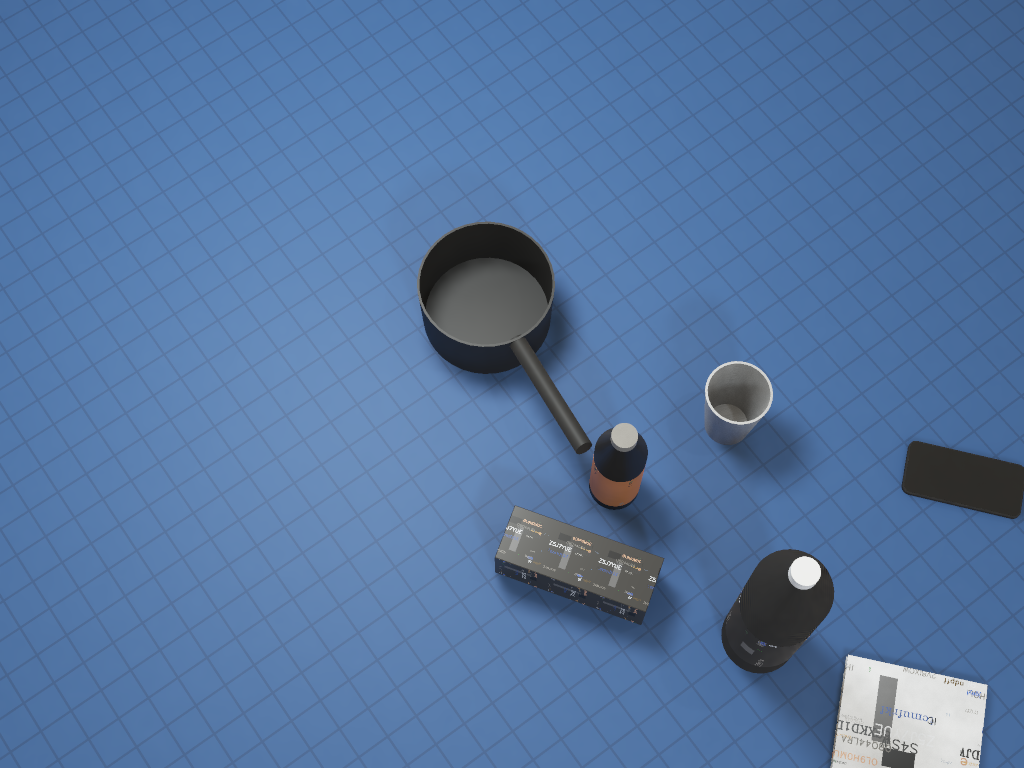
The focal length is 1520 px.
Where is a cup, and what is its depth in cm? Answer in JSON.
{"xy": [735, 401], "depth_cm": 190.0}
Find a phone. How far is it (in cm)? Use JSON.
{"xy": [963, 479], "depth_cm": 187.0}
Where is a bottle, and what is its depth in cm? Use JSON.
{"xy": [777, 610], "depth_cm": 156.3}
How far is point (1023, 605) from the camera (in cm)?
182.1
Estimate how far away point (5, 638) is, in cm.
180.5
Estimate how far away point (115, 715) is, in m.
1.772
